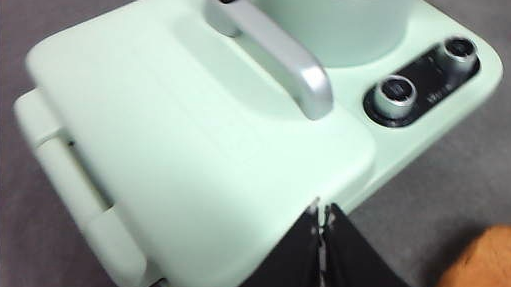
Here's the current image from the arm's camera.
<question>Looking at the image, is the small steamer situated on the gripper's left or right? Answer in a sentence.</question>
<answer>Relative to the end effector, the small steamer falls on the right.</answer>
<question>wrist cam says up or down from the gripper's centerline for the potato? Answer in a sentence.</question>
<answer>For the jaws to point directly at the potato, the camera frame direction is down.</answer>
<question>How deep is the potato relative to the fingertips, in the gripper's pointing direction? Answer in a sentence.</question>
<answer>The approach-axis offset between the TCP and the potato is 15.1 centimetres.</answer>
<question>If the end effector travels 44 centimetres straight along where it's pointed, does it stop short of the small steamer?</question>
<answer>No</answer>
<question>Horizontally speaking, is the potato right of the tool tip?</question>
<answer>Yes</answer>
